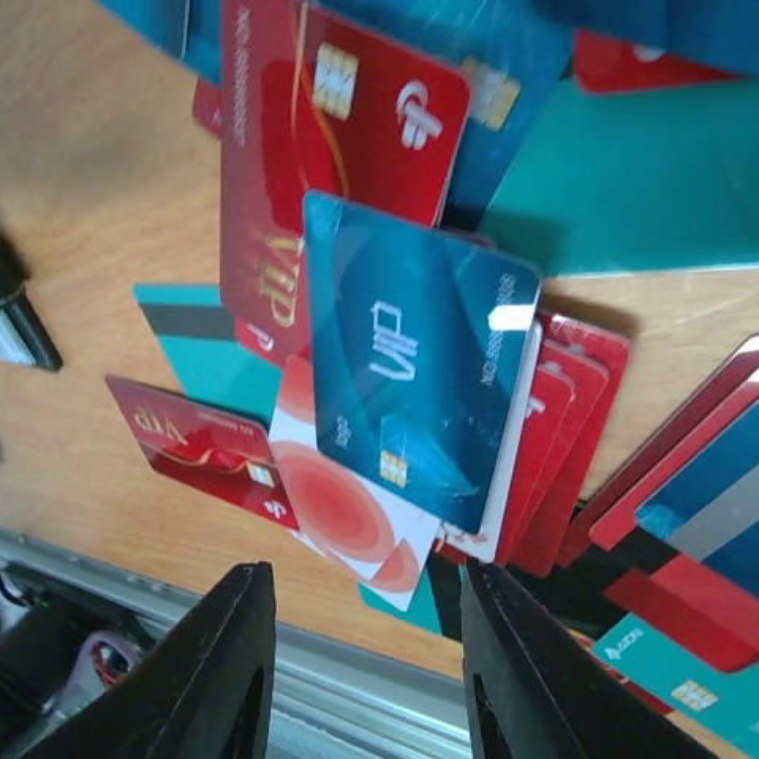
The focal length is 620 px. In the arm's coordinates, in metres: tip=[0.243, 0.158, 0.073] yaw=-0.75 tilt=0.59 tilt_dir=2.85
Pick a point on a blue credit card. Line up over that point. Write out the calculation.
Blue credit card: pixel (422, 312)
Spot straight below the gripper: (504, 389)
Gap right in the image ≈ -0.019 m
Gap up in the image ≈ 0.012 m
Image right, in the arm's axes = (cos(yaw), sin(yaw)) = (cos(-0.75), sin(-0.75)) = (0.732, -0.682)
Image up, in the arm's axes = (-sin(yaw), cos(yaw)) = (0.682, 0.732)
Move = gap right × image right + gap up × image up = -0.019 × (0.732, -0.682) + 0.012 × (0.682, 0.732) = (-0.006, 0.022) m
New position = tip + move = (0.243, 0.158) + (-0.006, 0.022) = (0.237, 0.180) m
Length of the move = √((-0.006)² + 0.022²) = 0.023 m
Lined up to begin with (within 0.02 m)? 0.023 ≥ 0.02, so no
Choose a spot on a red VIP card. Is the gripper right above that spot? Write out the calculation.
Red VIP card: pixel (321, 87)
Spot straight below the gripper: (504, 389)
Gap right in the image ≈ -0.043 m
Gap up in the image ≈ 0.054 m
Image right, in the arm's axes = (cos(yaw), sin(yaw)) = (cos(-0.75), sin(-0.75)) = (0.732, -0.682)
Image up, in the arm's axes = (-sin(yaw), cos(yaw)) = (0.682, 0.732)
Move = gap right × image right + gap up × image up = -0.043 × (0.732, -0.682) + 0.054 × (0.682, 0.732) = (0.005, 0.069) m
New position = tip + move = (0.243, 0.158) + (0.005, 0.069) = (0.248, 0.227) m
Length of the move = √(0.005² + 0.069²) = 0.069 m
Lined up (within 0.02 m)? 0.069 ≥ 0.02, so no
